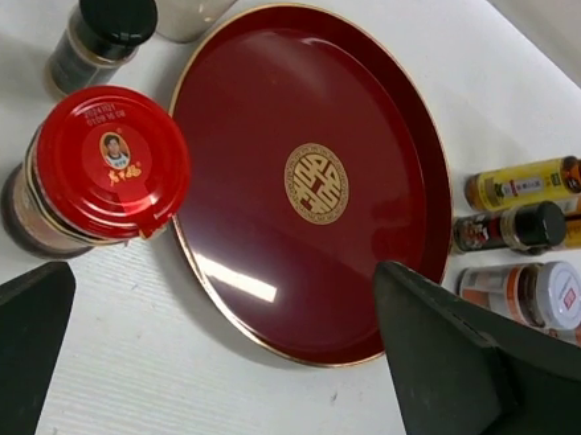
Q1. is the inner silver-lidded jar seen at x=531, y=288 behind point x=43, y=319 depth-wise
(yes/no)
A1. Yes.

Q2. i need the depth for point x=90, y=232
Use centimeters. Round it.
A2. 20 cm.

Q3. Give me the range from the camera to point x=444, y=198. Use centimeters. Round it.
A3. 52 cm.

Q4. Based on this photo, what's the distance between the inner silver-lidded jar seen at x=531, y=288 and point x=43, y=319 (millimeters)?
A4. 453 mm.

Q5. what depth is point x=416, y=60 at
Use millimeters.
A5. 560 mm.

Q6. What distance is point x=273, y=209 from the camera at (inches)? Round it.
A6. 16 in.

